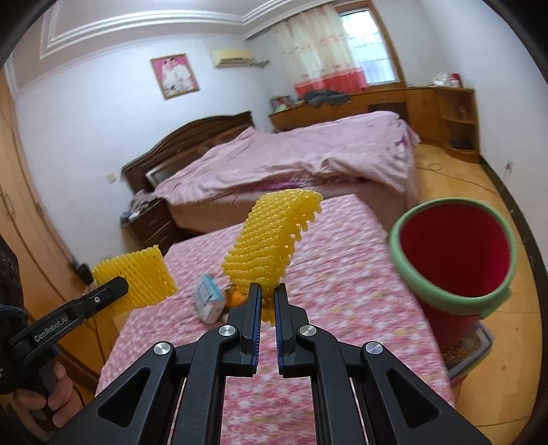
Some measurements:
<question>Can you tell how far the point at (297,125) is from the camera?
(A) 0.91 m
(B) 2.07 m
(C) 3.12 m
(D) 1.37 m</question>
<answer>(C)</answer>
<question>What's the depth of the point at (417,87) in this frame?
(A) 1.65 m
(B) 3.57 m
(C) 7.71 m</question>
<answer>(A)</answer>
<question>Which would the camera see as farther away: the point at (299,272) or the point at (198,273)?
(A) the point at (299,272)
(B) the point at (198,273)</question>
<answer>(B)</answer>
